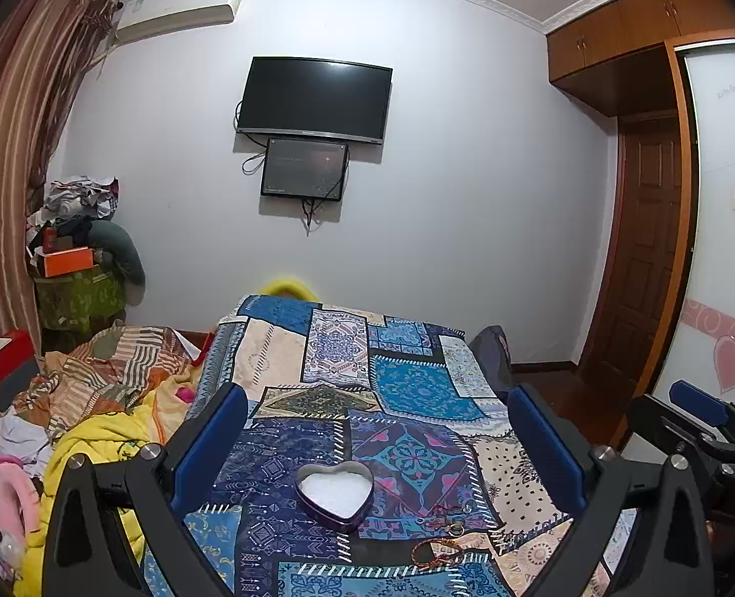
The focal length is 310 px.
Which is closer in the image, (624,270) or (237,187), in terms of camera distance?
(237,187)

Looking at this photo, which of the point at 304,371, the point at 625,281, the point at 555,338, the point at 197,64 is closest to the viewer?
the point at 304,371

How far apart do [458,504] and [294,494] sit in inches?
8.88

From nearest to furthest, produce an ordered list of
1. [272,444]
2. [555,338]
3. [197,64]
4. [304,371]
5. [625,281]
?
[272,444] → [304,371] → [197,64] → [625,281] → [555,338]

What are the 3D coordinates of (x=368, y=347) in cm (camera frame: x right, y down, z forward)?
(0.1, 13.6, 86.6)

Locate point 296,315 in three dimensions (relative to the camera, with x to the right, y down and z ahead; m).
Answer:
(-0.208, 0.049, 0.899)

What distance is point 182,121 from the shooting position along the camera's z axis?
4.115 ft

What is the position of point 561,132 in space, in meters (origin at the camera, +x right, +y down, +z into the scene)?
(1.268, -1.102, 1.539)

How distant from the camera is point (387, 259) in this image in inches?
64.26

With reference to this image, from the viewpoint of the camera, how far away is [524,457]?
16.25 inches

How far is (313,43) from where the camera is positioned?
1.24 meters

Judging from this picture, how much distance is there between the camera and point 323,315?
0.94 m

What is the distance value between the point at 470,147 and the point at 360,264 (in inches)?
35.36

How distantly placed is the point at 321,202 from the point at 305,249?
0.25 meters

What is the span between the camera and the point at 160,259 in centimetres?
144.2

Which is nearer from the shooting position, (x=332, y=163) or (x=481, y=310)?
(x=332, y=163)

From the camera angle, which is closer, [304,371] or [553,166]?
[304,371]

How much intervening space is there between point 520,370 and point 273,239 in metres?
1.82

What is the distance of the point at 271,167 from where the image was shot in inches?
53.05

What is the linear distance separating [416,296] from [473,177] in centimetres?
74.9

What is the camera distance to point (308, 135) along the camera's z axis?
1.33 meters

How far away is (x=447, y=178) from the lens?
5.082ft

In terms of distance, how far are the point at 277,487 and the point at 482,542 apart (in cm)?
27.5
